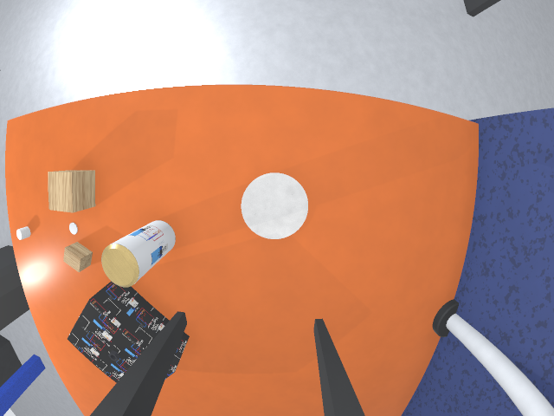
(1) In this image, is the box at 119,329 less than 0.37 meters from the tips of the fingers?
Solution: yes
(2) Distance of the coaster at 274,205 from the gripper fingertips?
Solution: The fingertips are 22.0 centimeters from the coaster at 274,205.
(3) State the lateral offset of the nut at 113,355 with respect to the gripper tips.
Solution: Estimate: 23.9 centimeters left.
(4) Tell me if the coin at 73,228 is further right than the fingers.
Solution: no
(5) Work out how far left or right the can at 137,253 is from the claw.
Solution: It's 13.7 centimeters left.
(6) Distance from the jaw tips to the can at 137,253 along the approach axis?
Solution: That'd be 8.9 centimeters.
